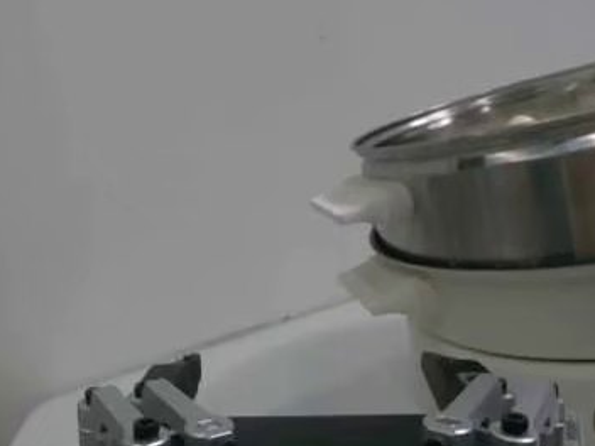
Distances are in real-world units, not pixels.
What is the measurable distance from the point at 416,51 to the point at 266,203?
0.857 ft

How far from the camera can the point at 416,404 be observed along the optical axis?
45.7 centimetres

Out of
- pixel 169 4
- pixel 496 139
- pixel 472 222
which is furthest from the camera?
pixel 169 4

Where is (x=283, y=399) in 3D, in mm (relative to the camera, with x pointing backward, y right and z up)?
(-523, -14, -167)

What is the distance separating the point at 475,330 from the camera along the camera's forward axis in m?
0.327

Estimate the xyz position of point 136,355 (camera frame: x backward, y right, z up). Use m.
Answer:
(-0.687, -0.203, -0.166)

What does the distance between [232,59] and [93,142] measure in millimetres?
186

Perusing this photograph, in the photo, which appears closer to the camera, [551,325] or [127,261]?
[551,325]

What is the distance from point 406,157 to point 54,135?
46.0 cm

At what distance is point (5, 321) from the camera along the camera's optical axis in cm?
65.0

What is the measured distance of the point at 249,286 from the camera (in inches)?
27.47

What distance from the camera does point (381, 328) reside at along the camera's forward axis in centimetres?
61.4

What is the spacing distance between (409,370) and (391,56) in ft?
1.239

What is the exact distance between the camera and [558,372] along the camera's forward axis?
30.0 centimetres

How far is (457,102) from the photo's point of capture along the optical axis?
51.3 cm

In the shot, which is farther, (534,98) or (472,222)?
(534,98)

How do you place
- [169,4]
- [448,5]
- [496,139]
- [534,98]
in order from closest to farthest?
[496,139], [534,98], [169,4], [448,5]

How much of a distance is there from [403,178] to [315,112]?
1.204 feet

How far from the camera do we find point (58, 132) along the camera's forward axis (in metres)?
0.624

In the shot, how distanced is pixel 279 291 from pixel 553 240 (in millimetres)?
462

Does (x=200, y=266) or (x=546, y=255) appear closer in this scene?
(x=546, y=255)

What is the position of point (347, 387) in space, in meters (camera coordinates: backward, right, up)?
(-0.513, 0.046, -0.152)

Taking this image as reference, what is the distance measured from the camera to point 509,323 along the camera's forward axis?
0.309 metres
